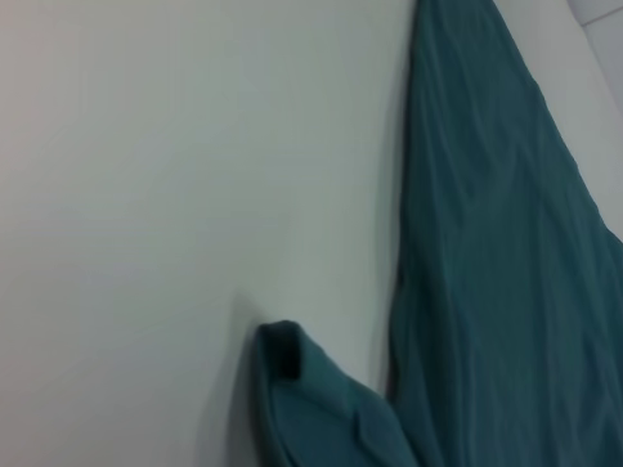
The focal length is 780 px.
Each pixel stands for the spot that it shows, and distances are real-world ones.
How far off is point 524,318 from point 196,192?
25.9 cm

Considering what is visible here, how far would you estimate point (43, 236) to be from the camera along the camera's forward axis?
0.160 metres

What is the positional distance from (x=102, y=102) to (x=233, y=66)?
0.227 feet

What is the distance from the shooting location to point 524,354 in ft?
1.311

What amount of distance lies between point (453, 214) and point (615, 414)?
219 millimetres

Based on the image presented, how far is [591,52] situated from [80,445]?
95.6 cm

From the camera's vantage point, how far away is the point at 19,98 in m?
0.167

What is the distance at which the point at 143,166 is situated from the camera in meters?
0.195

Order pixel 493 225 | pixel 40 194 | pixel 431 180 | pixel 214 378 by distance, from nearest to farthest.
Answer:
pixel 40 194
pixel 214 378
pixel 431 180
pixel 493 225

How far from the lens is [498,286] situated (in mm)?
398

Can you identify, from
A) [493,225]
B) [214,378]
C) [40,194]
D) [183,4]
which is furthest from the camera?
[493,225]

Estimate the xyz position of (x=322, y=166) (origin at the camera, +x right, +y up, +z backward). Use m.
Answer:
(0.004, 0.024, -0.283)

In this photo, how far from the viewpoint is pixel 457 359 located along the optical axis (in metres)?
0.292

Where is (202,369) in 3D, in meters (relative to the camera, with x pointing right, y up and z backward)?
(-0.027, -0.034, -0.190)

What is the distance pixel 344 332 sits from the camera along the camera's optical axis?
25.8 cm

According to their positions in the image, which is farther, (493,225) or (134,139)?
(493,225)

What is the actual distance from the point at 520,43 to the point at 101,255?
1.781 ft

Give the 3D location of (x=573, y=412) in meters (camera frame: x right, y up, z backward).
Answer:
(0.142, -0.098, -0.436)

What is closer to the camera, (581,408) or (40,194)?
(40,194)

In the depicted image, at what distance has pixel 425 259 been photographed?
31.4cm

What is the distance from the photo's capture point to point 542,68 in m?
0.695

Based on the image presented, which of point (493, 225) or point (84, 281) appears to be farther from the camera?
point (493, 225)

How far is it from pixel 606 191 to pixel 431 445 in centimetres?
58.5
